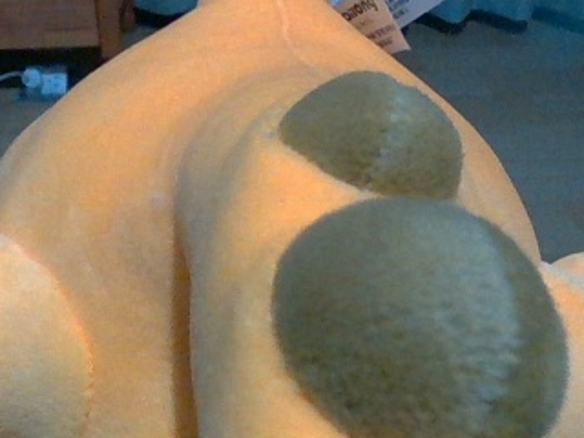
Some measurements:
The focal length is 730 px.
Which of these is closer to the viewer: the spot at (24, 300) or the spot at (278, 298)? spot at (278, 298)
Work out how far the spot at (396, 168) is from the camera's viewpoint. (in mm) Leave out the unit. 71
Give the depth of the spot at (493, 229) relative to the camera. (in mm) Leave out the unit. 62
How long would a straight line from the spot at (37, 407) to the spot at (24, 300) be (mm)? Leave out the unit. 18
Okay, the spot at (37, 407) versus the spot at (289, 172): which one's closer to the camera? spot at (289, 172)
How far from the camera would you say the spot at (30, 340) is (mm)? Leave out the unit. 118
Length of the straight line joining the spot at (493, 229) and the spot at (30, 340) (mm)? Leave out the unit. 84
